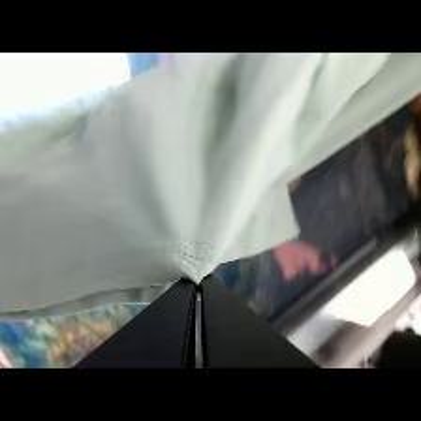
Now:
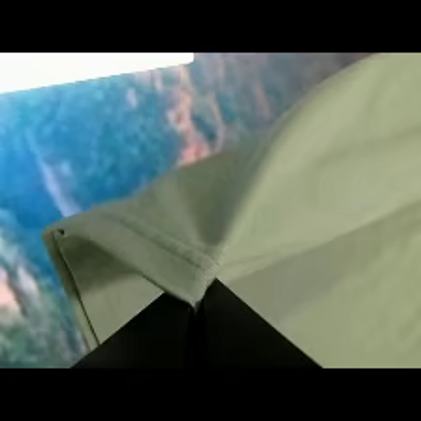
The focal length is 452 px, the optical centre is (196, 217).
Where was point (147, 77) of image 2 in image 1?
out of view
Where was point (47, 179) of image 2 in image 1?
out of view
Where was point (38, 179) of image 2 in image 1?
out of view
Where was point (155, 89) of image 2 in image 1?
out of view
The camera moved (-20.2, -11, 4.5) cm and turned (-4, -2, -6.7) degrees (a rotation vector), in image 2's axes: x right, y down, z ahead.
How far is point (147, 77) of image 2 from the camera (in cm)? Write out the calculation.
Same point in image 1: out of view, so can't triangulate
Estimated depth ~ 30.1 cm
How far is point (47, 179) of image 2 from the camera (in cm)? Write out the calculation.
Same point in image 1: out of view, so can't triangulate
Estimated depth ~ 27.4 cm
